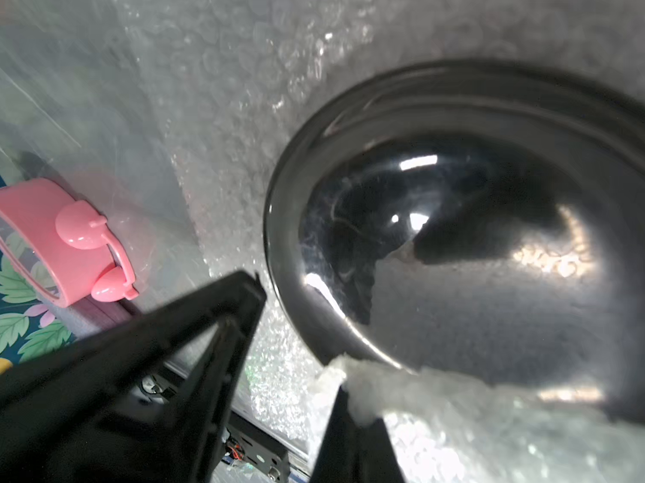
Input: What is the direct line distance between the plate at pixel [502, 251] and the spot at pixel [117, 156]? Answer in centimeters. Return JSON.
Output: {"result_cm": 21.8}
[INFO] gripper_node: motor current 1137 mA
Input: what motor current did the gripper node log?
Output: It logged 1137 mA.
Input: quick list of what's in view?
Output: A shiny black dish, clear bubble wrap, black gripper fingers, a pink plastic item, a leafy patterned surface and some exposed hardware at the bottom.
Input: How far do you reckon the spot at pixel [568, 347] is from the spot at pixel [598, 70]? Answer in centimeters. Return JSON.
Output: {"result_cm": 8.0}
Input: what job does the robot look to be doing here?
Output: wrapping or unwrapping a dish
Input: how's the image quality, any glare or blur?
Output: There are bright reflections on the glossy dark surface and the wrap, and the image is a bit soft in places.
